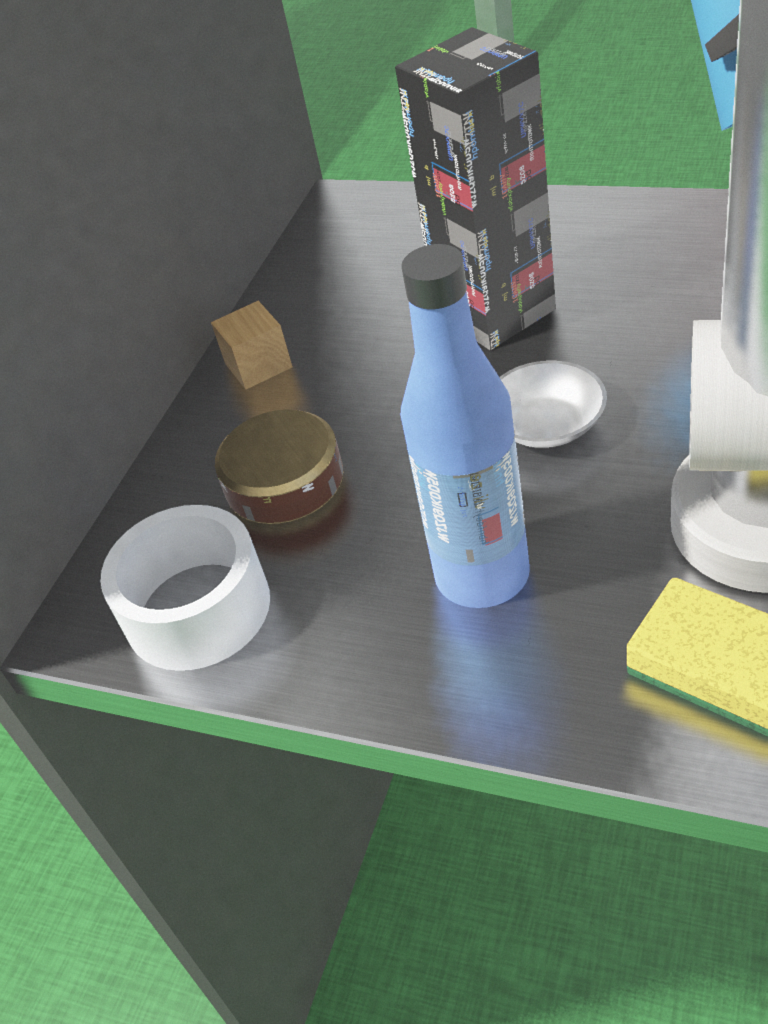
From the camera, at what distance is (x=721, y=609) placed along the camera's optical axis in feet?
2.040

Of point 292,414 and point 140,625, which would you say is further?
point 292,414

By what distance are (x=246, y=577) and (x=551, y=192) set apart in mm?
506

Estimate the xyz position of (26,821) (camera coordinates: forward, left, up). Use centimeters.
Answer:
(158.4, 50.6, -43.8)

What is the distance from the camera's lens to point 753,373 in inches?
22.48

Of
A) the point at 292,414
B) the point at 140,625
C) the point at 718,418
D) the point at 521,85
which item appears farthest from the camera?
the point at 292,414

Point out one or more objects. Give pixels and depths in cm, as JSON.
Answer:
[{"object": "can", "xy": [279, 466], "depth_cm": 75.1}, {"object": "box", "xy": [483, 173], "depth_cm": 75.3}]

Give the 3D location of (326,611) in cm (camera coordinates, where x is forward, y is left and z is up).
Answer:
(70.3, 3.6, -6.2)

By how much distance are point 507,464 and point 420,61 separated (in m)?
0.306

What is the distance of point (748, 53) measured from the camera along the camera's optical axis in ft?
1.527

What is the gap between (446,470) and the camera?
1.973 ft

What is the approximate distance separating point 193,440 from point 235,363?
0.069 metres

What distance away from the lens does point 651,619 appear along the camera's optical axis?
0.625 m

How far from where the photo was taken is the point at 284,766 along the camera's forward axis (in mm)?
1174

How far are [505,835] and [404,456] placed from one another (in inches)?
32.10

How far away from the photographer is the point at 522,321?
2.812 ft

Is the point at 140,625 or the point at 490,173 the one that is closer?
the point at 140,625

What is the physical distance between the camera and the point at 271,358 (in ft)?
2.837
